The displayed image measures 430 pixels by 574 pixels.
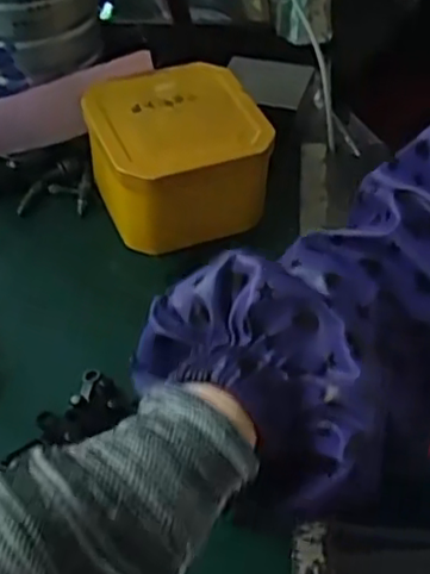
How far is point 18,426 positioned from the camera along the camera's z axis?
0.40 meters

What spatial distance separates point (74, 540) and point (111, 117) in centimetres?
31.1

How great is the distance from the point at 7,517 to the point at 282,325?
0.11 meters

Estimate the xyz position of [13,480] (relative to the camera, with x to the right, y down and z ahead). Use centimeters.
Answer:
(-6.1, 5.9, 22.7)

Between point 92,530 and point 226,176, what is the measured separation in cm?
27.9

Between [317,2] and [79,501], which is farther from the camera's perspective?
[317,2]

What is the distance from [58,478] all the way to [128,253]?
0.876 ft

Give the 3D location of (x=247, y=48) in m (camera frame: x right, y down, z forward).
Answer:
(0.025, -0.184, 0.617)

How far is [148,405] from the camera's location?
0.27 metres

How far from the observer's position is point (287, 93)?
552 millimetres

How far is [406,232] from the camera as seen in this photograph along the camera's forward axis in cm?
29.7

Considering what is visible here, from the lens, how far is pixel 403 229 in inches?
11.74

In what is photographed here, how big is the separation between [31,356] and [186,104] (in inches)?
7.20

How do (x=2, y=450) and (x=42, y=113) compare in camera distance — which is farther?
(x=42, y=113)

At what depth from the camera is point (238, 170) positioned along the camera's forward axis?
457 mm

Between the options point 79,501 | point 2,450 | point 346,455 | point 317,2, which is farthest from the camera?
point 317,2

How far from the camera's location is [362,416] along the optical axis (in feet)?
0.85

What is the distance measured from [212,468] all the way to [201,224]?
254mm

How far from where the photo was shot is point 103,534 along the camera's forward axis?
0.22 m

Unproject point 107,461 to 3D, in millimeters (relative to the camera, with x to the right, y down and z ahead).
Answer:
(-33, 55, 234)

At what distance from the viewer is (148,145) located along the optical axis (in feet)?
1.50

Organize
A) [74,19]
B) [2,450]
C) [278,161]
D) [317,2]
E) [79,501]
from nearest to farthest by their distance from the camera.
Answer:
[79,501] < [2,450] < [74,19] < [278,161] < [317,2]

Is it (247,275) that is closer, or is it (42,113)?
(247,275)
